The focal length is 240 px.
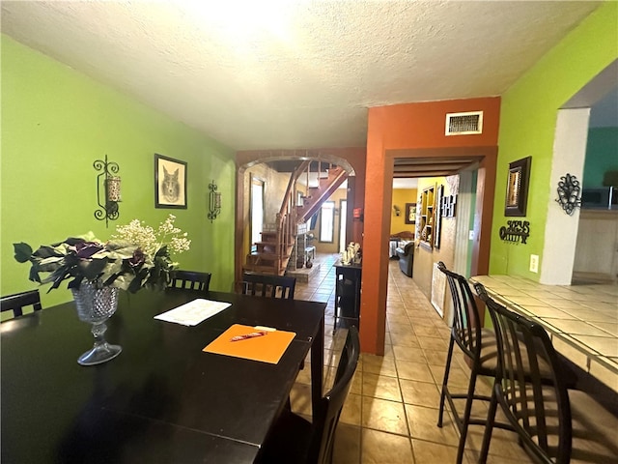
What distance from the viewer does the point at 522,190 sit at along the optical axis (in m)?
1.78

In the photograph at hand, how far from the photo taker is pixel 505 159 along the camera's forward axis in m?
2.04

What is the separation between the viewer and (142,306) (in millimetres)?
1552

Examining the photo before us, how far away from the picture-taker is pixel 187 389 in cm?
82

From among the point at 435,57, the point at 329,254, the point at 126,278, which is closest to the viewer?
the point at 126,278

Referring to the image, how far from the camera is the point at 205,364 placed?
3.13ft

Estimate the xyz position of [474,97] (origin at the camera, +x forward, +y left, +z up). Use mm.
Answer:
(2168, -1488, 1210)

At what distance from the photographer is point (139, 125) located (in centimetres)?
242

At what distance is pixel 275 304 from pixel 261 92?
184cm

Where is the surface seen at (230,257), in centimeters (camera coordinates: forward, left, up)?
(420, 137, -45)

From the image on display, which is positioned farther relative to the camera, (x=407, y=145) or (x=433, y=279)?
(x=433, y=279)

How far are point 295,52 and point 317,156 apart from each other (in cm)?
233

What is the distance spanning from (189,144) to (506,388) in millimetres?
3658

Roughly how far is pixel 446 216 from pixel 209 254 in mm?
3551

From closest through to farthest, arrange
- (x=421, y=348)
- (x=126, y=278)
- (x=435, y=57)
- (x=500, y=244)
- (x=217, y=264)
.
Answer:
(x=126, y=278) → (x=435, y=57) → (x=500, y=244) → (x=421, y=348) → (x=217, y=264)

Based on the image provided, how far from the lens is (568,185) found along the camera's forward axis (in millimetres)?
1503

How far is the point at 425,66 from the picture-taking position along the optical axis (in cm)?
174

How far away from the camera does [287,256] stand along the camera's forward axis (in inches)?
200

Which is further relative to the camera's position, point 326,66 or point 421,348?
point 421,348

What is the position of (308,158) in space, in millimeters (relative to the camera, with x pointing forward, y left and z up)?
(3971, 8, 1216)

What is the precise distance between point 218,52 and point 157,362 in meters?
1.86

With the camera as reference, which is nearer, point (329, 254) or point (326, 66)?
point (326, 66)

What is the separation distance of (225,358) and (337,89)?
2158mm
